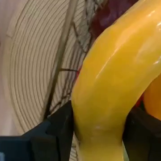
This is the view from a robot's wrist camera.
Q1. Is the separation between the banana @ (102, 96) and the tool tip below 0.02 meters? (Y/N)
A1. N

